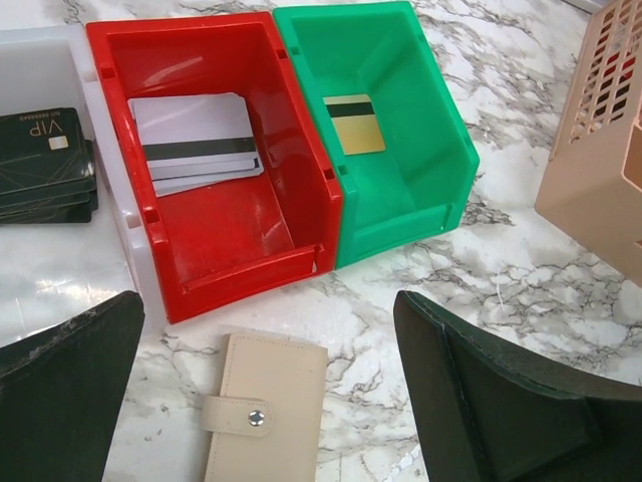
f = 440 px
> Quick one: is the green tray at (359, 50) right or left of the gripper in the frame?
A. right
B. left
A
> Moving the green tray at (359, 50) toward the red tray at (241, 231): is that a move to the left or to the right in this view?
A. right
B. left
B
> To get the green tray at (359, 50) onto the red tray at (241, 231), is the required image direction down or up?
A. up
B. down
B
